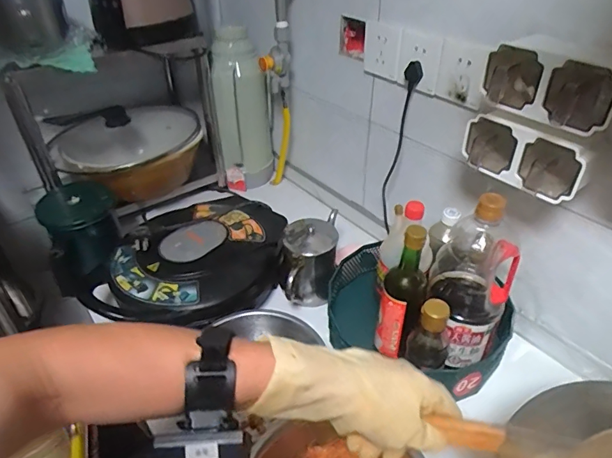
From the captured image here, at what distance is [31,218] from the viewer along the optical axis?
113.6 cm

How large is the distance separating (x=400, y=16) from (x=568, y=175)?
400 millimetres

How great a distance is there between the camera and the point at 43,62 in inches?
32.67

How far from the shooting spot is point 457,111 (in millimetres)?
749

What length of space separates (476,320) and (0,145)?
1.029 meters

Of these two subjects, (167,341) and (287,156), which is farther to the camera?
(287,156)

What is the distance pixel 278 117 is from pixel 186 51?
0.310 meters

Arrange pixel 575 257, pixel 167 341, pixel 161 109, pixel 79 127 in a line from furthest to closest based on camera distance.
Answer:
pixel 161 109 → pixel 79 127 → pixel 575 257 → pixel 167 341

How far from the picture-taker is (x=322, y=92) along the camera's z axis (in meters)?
1.114

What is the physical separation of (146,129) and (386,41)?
0.643 m

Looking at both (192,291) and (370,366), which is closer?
(370,366)

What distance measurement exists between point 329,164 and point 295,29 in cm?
35.5

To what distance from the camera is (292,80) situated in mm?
1087

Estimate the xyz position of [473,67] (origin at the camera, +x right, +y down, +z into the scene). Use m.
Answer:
(0.260, -0.252, 0.697)

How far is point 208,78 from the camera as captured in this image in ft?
3.700

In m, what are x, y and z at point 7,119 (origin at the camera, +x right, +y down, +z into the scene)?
(-0.608, -0.223, 0.911)

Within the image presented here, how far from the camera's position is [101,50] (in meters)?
1.005

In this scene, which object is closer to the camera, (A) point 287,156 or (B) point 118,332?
(B) point 118,332

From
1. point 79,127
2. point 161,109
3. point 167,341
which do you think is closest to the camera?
point 167,341

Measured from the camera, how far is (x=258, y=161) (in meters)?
1.212

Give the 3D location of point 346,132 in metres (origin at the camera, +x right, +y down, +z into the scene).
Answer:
(0.108, -0.257, 1.194)

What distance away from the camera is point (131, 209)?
3.504ft

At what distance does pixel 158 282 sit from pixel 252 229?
0.217 meters
